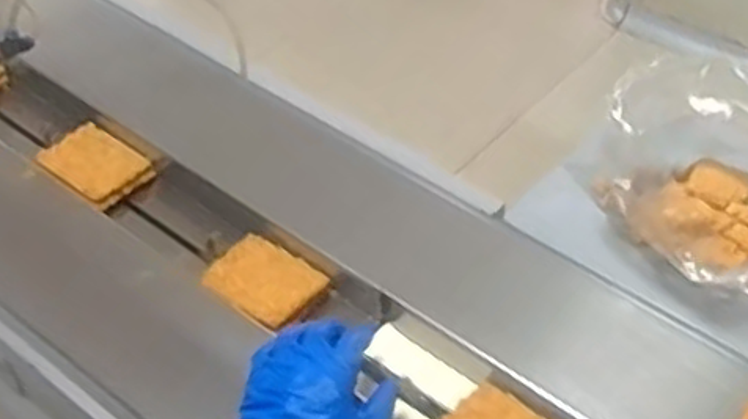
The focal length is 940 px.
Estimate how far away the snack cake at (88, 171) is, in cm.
89.1
